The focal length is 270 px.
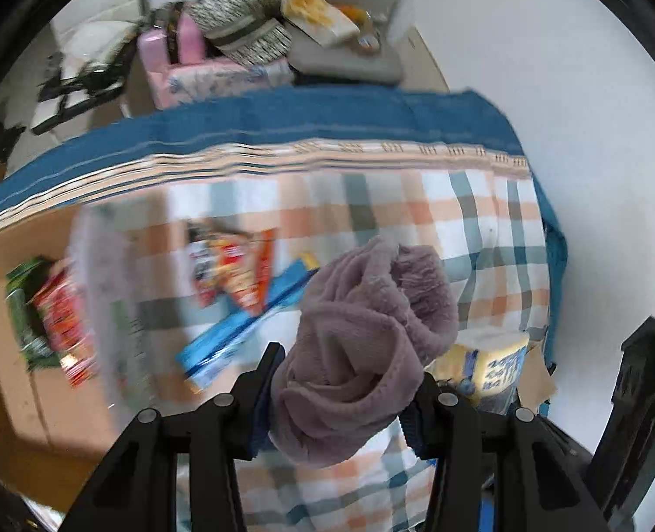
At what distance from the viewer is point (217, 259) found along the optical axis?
0.224 metres

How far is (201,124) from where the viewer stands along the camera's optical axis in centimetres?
23.3

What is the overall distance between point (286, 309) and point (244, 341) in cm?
4.8

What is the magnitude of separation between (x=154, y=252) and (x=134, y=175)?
8.5cm

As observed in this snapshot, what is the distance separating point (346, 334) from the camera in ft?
0.266

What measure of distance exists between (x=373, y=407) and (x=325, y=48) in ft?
3.082

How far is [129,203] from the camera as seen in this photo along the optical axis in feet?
0.657

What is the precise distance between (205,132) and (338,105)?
15.5 centimetres

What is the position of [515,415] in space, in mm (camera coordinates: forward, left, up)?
(59, -59, -46)

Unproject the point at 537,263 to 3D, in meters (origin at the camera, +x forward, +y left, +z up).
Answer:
(0.352, -0.353, 0.009)

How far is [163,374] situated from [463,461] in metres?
0.240

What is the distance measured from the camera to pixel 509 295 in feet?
1.091

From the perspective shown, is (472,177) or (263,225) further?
(472,177)

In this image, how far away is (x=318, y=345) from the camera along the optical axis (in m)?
0.087

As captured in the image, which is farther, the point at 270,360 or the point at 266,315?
the point at 266,315

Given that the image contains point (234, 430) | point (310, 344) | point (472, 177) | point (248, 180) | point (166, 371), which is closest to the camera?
point (234, 430)

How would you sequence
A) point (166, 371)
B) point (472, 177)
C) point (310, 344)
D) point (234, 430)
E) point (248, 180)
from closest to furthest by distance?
point (234, 430) → point (310, 344) → point (166, 371) → point (248, 180) → point (472, 177)

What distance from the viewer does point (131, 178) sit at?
20.2 centimetres

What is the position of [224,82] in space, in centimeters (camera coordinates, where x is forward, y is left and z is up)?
(68.4, 34.1, 60.7)

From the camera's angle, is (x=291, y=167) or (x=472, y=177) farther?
(x=472, y=177)

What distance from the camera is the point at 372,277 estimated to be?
0.286ft

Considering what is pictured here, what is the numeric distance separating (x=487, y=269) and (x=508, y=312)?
0.094 m

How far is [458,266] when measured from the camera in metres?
0.291
